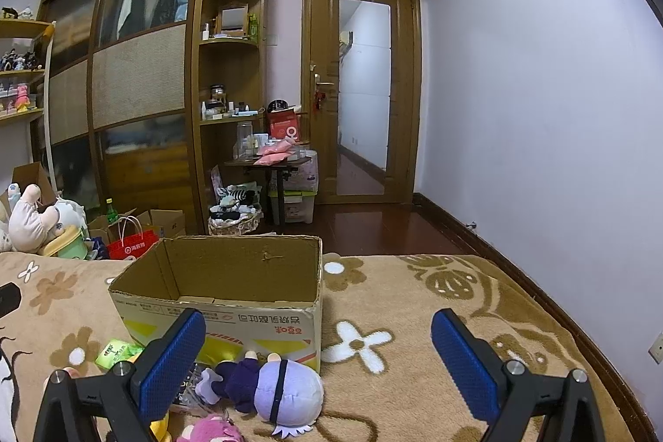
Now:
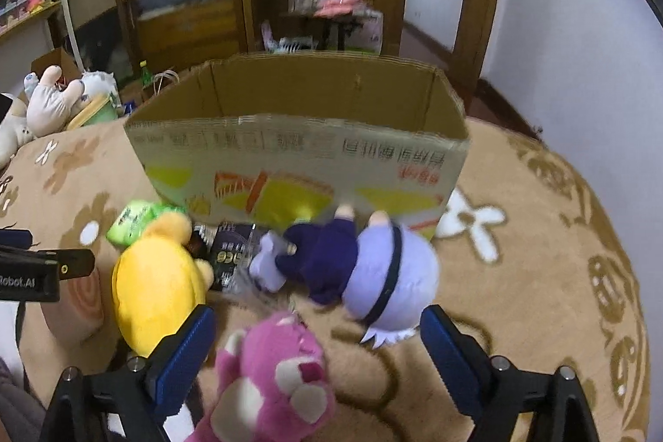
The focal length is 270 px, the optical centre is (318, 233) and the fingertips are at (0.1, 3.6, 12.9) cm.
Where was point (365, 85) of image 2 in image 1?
[271, 257]
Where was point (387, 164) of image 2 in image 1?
[267, 326]
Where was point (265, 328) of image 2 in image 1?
[203, 422]
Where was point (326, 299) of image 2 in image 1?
[246, 409]
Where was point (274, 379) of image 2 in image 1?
out of view
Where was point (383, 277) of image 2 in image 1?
[273, 392]
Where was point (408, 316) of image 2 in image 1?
[297, 416]
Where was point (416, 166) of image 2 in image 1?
[284, 325]
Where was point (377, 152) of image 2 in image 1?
[258, 319]
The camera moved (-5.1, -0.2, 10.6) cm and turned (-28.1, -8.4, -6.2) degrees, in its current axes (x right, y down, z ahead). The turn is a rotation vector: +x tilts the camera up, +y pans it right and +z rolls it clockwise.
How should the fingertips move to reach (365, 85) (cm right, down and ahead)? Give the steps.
In image 1: (271, 257)
Lens distortion: too large to triangulate
Depth by eye ≈ 23.5 cm
Right of the camera ≈ 4.7 cm
Down from the camera ≈ -14.5 cm
From the fingertips = (right, down, depth) − fingertips = (4.7, -14.5, 23.5) − (0.1, 3.6, 12.9) = (4.6, -18.1, 10.6) cm
Between the fingers? no
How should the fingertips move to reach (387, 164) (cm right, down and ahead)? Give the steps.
In image 1: (267, 326)
Lens distortion: too large to triangulate
Depth by eye ≈ 14.3 cm
Right of the camera ≈ 3.9 cm
Down from the camera ≈ -3.8 cm
From the fingertips = (right, down, depth) − fingertips = (3.9, -3.8, 14.3) − (0.1, 3.6, 12.9) = (3.8, -7.4, 1.4) cm
Between the fingers? no
